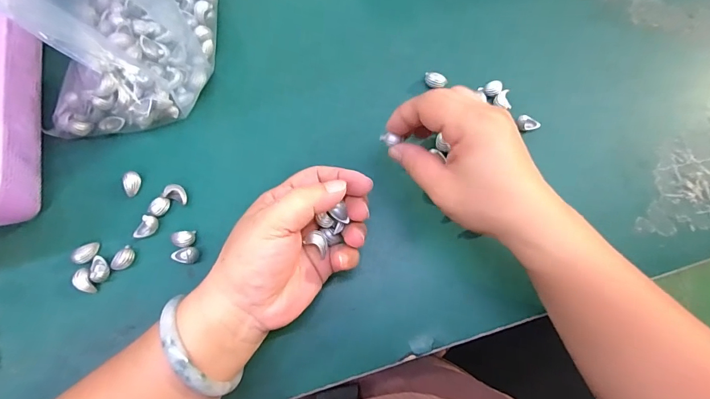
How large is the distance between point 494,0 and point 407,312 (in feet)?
0.958

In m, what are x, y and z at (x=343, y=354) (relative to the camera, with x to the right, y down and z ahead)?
(-0.009, 0.117, 0.291)

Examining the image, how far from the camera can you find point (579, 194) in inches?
12.85

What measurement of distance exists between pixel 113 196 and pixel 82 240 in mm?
41

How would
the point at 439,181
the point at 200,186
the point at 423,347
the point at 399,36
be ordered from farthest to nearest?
the point at 399,36, the point at 200,186, the point at 423,347, the point at 439,181

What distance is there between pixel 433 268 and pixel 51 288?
292 mm

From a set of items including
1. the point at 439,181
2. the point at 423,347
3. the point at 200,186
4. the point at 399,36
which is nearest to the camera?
the point at 439,181

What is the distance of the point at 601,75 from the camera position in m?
0.351

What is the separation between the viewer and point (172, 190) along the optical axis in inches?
12.00

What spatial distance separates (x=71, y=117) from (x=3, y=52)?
68 millimetres

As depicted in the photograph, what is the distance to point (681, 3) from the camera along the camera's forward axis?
1.222ft

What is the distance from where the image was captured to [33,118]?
0.996ft

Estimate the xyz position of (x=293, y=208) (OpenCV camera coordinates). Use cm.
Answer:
(-3.5, 0.5, 22.2)

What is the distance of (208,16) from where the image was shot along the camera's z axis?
13.20 inches

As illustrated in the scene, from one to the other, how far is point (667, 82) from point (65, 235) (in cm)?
52.7

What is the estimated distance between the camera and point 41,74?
333 mm

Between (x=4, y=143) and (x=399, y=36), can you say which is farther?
(x=399, y=36)

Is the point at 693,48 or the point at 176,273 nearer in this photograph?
the point at 176,273

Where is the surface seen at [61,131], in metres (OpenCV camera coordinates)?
(-0.244, -0.056, 0.320)

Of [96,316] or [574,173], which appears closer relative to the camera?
[96,316]

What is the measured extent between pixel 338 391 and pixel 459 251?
14.1 cm

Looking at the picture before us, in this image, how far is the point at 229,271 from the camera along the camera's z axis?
8.74 inches

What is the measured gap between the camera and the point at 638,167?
33.3cm
